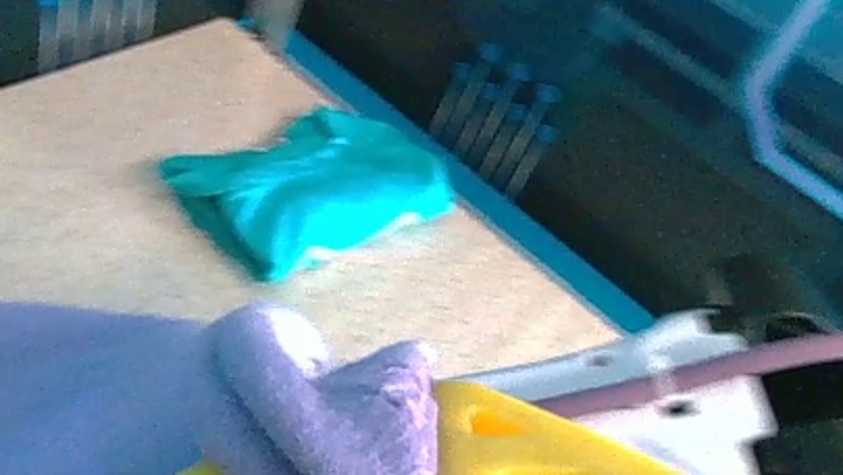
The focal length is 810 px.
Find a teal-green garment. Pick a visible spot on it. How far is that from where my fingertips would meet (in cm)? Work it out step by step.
Where the fingertips would meet: pixel (431, 425), depth ≈ 9.3 cm
Teal-green garment: pixel (344, 180), depth ≈ 70.8 cm
Ahead = object depth − fingertip depth = 70.8 − 9.3 = 61.5 cm
Right of the fingertips ≈ -6.7 cm
Down from the fingertips ≈ 1.1 cm
Total distance = √(ahead² + right² + down²) = √(61.5² + (-6.7)² + 1.1²) = 61.9 cm
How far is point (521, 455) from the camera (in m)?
0.073
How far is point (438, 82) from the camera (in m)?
0.879
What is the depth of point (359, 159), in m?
0.745
